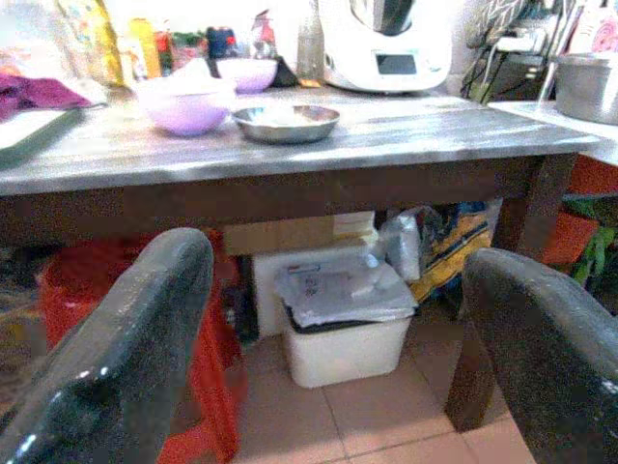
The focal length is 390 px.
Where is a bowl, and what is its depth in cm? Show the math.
Position in the image: (252, 74)
Endpoints: (220, 75), (274, 75)
Size in pixels = 274 - 220 = 54 px
True size ≈ 12.2 cm
Distance from the camera = focal length · true size / size in pixels = 390 · 12.2 / 54 = 88.1 cm
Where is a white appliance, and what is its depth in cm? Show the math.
Position in the image: (384, 45)
Endpoints: (324, 45), (451, 45)
Size in pixels = 451 - 324 = 127 px
True size ≈ 29.1 cm
Distance from the camera = focal length · true size / size in pixels = 390 · 29.1 / 127 = 89.4 cm
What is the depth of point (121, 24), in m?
0.891
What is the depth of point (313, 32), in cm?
101.5
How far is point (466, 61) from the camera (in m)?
1.190
